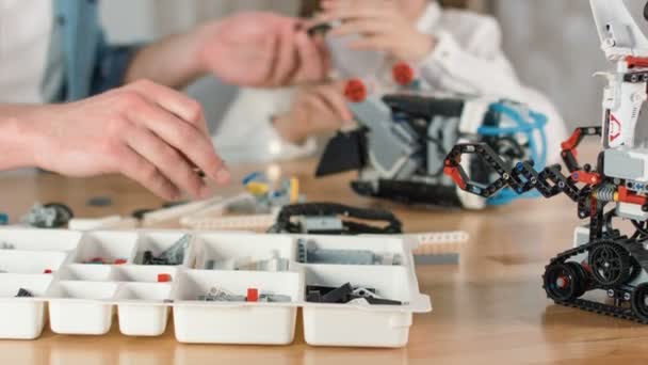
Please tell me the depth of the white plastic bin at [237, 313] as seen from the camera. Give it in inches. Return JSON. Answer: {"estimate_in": 44.2}
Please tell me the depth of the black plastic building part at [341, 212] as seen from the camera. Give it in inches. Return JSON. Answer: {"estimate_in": 54.8}
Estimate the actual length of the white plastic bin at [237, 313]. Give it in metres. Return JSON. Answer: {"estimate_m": 0.097}
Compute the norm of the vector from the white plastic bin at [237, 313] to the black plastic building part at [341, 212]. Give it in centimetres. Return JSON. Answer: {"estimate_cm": 29.1}
